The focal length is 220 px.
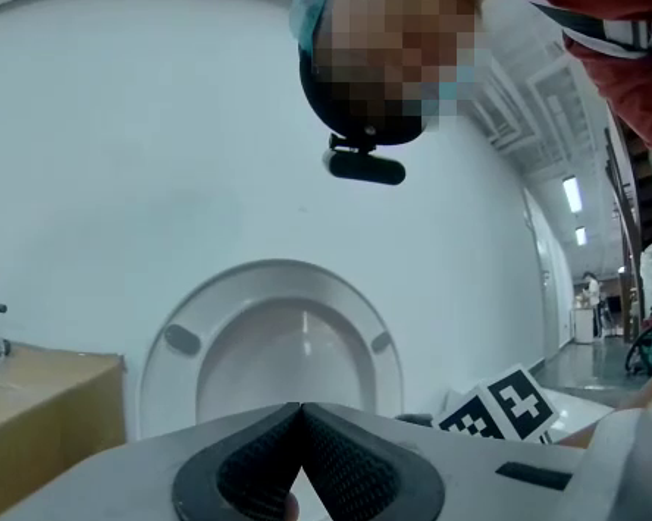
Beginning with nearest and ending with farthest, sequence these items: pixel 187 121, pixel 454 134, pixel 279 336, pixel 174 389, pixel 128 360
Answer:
pixel 174 389 < pixel 279 336 < pixel 128 360 < pixel 187 121 < pixel 454 134

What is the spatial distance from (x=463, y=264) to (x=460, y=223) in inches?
8.61

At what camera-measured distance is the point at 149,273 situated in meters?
0.366

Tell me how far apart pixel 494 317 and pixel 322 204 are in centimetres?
113.4

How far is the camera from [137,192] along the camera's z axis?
0.387 meters

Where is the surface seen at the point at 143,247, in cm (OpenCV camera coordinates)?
(-37.5, -4.0, 37.1)

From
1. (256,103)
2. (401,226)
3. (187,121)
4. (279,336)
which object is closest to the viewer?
(279,336)

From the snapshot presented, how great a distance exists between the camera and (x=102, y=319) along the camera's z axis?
293mm

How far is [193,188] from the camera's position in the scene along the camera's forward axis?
45.8 centimetres

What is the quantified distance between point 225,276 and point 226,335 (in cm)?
7.0

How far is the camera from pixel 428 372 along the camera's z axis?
700mm

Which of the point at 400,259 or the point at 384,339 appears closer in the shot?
the point at 384,339

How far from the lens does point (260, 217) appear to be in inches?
20.80

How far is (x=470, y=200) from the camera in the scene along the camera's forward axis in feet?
4.009

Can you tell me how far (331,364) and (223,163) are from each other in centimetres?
52.8

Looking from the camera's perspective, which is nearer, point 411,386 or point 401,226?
point 411,386

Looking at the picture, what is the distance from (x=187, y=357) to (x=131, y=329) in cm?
27.0

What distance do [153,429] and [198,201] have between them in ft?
1.505

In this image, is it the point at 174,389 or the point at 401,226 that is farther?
the point at 401,226

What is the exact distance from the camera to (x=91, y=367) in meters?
0.207

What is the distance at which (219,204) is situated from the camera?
1.585ft

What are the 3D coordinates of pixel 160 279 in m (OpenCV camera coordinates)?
(-0.335, 0.030, 0.376)

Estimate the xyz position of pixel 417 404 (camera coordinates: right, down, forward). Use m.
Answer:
(0.330, 0.476, 0.643)
